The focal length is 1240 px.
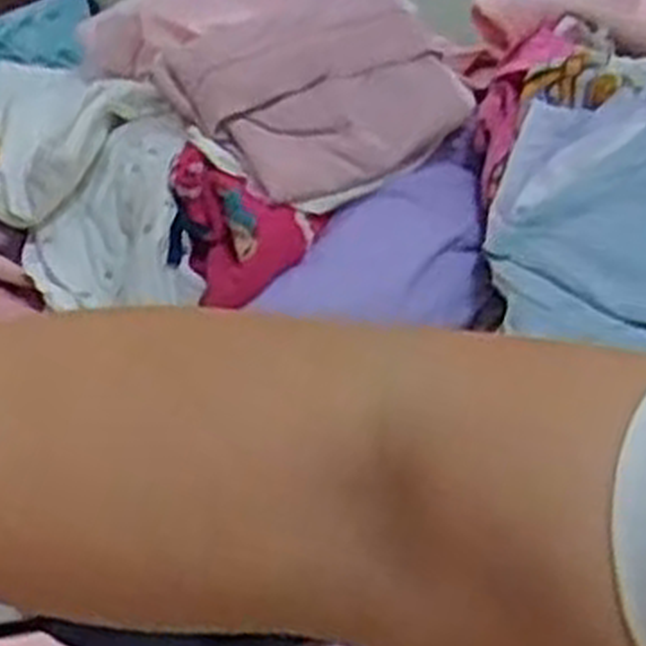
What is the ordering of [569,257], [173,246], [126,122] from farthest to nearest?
[126,122] → [173,246] → [569,257]

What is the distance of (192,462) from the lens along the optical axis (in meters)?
0.308

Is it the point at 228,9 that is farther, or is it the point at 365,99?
the point at 228,9

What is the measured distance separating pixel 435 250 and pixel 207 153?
179 mm

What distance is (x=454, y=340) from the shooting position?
12.48 inches

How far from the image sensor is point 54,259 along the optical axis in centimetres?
93.3

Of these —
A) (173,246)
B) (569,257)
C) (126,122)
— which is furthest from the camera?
(126,122)

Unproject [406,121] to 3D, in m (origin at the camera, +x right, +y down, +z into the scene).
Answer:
(0.061, -0.147, 0.906)

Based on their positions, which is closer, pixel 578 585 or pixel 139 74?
pixel 578 585

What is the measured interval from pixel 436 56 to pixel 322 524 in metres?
0.665

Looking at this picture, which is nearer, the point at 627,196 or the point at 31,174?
the point at 627,196

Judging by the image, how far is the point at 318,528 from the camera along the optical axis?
12.09 inches

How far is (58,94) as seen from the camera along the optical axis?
40.99 inches

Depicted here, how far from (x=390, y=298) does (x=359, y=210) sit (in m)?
0.067

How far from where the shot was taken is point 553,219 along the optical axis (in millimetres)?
768

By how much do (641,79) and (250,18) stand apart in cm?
30.5

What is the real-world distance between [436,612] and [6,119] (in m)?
0.821

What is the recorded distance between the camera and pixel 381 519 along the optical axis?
0.995 feet

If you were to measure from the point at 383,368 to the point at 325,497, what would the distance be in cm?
3.5

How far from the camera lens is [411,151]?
91.4 cm

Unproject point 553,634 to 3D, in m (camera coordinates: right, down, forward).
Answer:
(0.051, 0.069, 0.286)

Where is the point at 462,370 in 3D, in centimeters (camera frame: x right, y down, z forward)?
(3.4, 1.1, 31.1)

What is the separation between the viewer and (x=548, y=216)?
0.775 m
